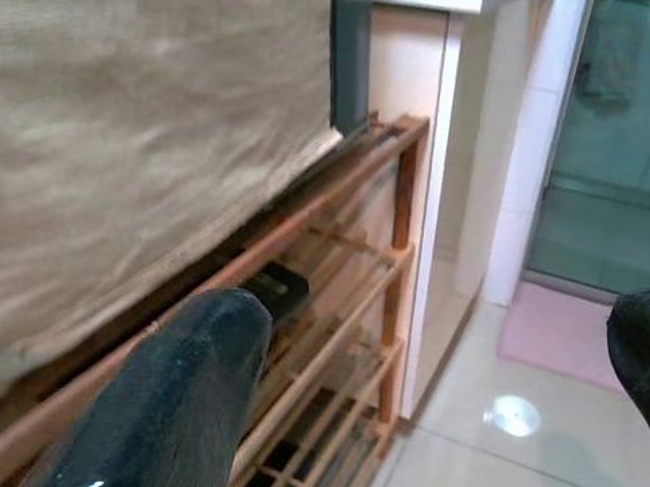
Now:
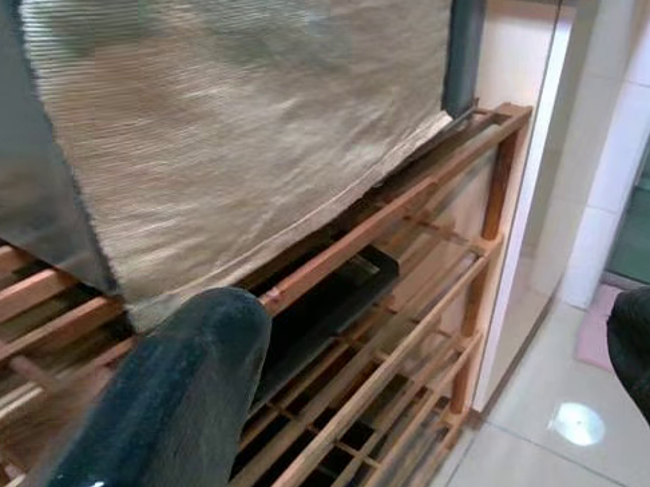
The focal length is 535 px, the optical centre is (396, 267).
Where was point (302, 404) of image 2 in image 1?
hidden
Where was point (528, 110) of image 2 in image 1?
[426, 122]
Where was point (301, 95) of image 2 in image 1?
[163, 126]
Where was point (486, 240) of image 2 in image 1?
[396, 250]
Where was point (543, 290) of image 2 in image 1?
[465, 292]
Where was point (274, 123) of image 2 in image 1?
[134, 156]
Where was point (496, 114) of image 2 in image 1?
[393, 127]
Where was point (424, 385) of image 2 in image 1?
[350, 397]
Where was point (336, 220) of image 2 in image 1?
[217, 248]
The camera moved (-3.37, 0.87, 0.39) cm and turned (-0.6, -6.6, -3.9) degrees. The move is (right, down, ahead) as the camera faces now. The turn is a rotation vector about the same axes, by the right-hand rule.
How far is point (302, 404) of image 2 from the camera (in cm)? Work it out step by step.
In image 1: hidden, so can't triangulate
Depth: about 50.3 cm
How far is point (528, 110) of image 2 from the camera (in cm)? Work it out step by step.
In image 1: (426, 122)
Lens distortion: small
Corrected for the turn = (426, 122) rotated by (0.6, 6.6, 3.9) degrees = (499, 118)
Disparity in x = 499 - 528 = -29 px
Pixels from centre = 499 - 396 = 103 px
Depth = (focal length * move right - pixels from centre * move ahead) / disparity = (535 * (-3.37) - 103 * 0.39) / (-29) = (-1802.95 - 40.17) / (-29) = -1843.12 / (-29) = 63.6 cm
